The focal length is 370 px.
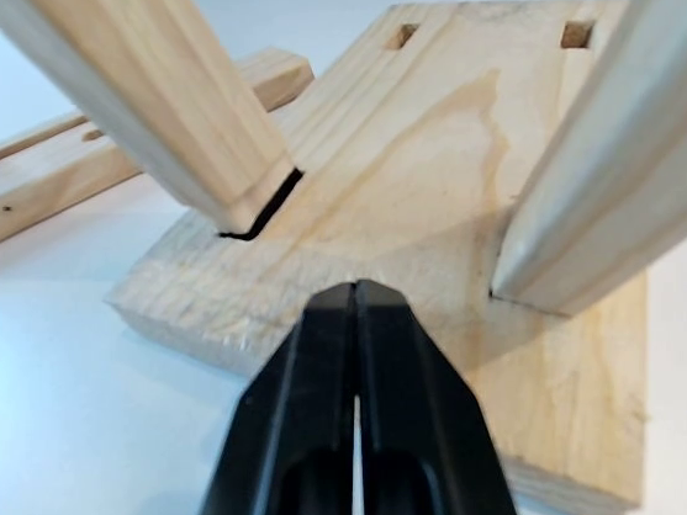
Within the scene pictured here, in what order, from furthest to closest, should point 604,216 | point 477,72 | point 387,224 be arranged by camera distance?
point 477,72 > point 387,224 > point 604,216

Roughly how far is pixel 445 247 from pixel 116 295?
0.350 ft

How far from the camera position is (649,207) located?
0.209ft

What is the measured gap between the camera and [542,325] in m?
0.093

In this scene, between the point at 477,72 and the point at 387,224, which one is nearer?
the point at 387,224

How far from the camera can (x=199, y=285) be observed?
0.387 ft

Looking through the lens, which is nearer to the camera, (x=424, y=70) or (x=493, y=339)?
(x=493, y=339)

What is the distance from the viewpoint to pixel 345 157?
146mm

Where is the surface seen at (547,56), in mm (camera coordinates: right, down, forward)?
(89, -88, 170)

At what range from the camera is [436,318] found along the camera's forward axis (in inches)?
3.87

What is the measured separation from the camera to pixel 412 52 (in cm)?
19.3

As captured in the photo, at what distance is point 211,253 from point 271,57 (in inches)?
6.24

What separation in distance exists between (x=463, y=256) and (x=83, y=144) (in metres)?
0.196

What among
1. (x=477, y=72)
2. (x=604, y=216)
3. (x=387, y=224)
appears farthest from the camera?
(x=477, y=72)

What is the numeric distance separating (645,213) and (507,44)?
150 millimetres

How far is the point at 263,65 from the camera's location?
0.225m

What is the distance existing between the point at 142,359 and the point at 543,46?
211 millimetres

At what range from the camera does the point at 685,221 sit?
0.063 meters

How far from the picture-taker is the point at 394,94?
0.170 meters

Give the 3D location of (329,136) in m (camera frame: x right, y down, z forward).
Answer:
(-0.006, -0.050, 0.158)

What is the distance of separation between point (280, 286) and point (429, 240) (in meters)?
0.047

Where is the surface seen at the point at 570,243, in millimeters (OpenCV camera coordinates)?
(46, -3, 76)

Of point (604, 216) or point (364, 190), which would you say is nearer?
point (604, 216)
